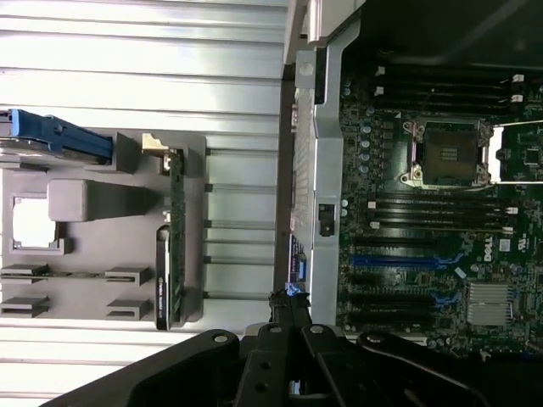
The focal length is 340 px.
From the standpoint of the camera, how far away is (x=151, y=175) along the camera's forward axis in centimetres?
36.1

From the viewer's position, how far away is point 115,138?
12.59 inches

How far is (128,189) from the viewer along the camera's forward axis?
0.307 m

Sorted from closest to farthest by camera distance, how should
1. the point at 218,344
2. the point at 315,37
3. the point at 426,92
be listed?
the point at 218,344 → the point at 315,37 → the point at 426,92

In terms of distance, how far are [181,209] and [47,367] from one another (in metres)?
0.249

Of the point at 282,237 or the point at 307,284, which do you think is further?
the point at 282,237

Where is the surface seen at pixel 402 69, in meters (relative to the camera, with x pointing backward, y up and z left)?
(-0.347, 0.144, -0.138)

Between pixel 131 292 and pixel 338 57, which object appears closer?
pixel 338 57

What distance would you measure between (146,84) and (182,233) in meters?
0.171

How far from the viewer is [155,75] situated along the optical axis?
0.363 metres

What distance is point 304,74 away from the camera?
0.215 meters

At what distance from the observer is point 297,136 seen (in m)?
0.315

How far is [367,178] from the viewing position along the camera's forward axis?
1.151 ft

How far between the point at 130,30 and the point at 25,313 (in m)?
0.319

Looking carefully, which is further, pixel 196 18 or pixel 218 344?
pixel 196 18

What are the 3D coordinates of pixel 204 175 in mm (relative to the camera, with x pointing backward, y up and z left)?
(-366, 36, 72)

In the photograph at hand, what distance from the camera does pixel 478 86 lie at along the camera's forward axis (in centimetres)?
34.8

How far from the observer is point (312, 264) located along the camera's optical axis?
0.203 meters

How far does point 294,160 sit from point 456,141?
174 mm

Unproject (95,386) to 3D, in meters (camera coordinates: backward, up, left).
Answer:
(-0.076, -0.041, 0.040)

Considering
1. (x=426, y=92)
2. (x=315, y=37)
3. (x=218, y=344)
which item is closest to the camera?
(x=218, y=344)

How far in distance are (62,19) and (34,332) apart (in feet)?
1.146

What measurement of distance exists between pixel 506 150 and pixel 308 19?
0.904 feet
